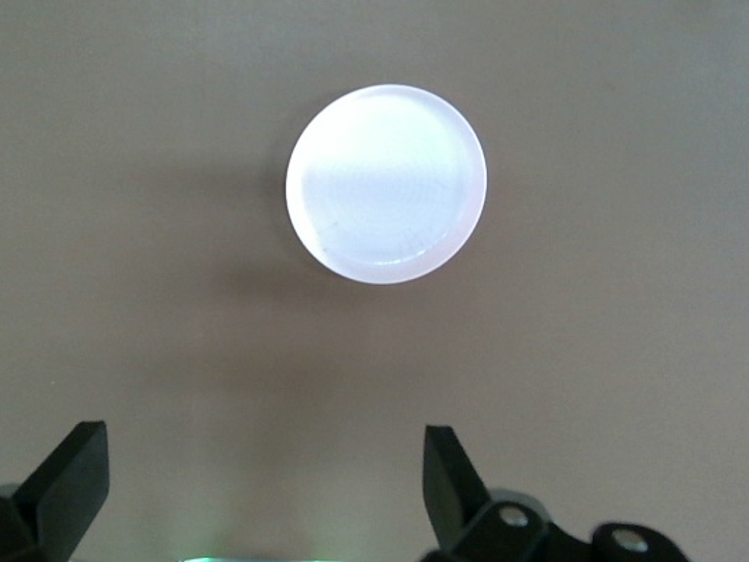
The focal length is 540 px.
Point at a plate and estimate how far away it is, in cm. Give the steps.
Pixel: (388, 163)
Edge pixels: (286, 184), (486, 184)
Span in pixels = 486 − 286 = 200 px
Actual span ≈ 18.5 cm
Depth = focal length × actual span ÷ span in pixels = 540 × 18.5 ÷ 200 = 50.0 cm
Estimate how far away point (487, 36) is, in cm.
48.0
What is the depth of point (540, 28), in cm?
48.0
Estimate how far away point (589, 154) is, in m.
0.512
